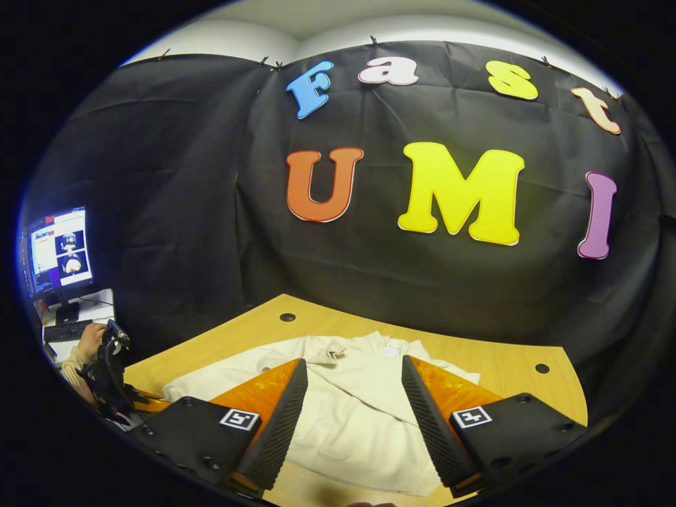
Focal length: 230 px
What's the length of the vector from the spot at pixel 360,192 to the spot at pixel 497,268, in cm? 51.5cm
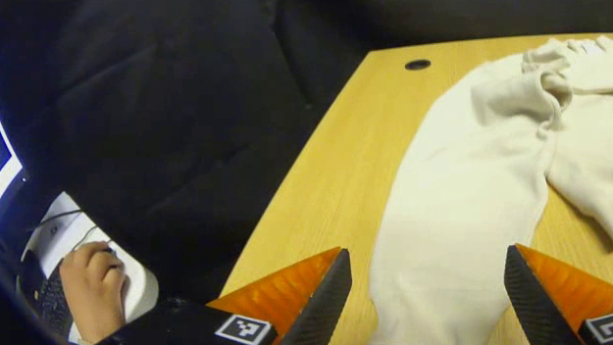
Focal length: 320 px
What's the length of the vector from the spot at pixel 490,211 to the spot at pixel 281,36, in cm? 76.3cm
